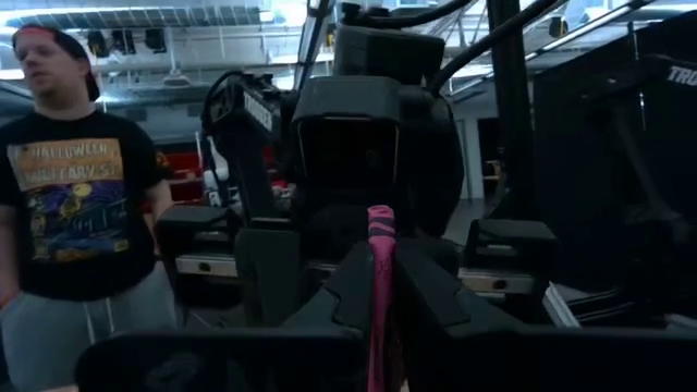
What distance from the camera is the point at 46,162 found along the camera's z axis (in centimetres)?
88.4

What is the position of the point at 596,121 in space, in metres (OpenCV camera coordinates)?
(0.454, -0.144, 0.647)

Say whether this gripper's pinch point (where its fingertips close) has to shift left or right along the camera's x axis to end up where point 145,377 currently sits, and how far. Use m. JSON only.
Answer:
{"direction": "left", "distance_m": 0.031}

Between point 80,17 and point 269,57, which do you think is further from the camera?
point 269,57

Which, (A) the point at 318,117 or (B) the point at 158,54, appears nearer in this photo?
(A) the point at 318,117

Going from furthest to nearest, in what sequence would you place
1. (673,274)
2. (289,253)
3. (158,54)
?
(158,54), (673,274), (289,253)

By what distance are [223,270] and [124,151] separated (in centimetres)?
98.7

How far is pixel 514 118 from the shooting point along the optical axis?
19.78 inches

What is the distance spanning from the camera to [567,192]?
140.5 centimetres

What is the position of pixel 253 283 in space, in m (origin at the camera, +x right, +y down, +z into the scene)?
(-0.043, 0.038, 0.156)

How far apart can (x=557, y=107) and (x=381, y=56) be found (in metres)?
1.54

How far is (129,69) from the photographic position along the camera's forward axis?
385.9 cm

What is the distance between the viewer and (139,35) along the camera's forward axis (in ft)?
12.26

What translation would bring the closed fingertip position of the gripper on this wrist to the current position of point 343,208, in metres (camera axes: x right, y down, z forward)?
(-0.014, -0.014, 0.067)

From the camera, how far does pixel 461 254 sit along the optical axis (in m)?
0.18

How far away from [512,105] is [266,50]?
414.2 cm

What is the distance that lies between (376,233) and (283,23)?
411.6 cm

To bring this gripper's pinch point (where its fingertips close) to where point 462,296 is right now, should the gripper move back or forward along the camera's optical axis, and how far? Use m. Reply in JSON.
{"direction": "back", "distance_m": 0.039}

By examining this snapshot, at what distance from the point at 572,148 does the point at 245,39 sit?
375.1 cm

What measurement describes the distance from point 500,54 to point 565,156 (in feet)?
3.73

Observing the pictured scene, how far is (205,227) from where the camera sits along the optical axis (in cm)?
17.2

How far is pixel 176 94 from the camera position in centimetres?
421.0

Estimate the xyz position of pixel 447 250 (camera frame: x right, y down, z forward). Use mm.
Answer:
(40, 22, 146)

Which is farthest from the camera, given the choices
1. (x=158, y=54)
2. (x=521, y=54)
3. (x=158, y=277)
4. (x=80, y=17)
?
(x=158, y=54)

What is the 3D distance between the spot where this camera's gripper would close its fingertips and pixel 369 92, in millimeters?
84

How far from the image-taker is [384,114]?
5.92 inches

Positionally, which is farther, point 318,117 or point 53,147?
point 53,147
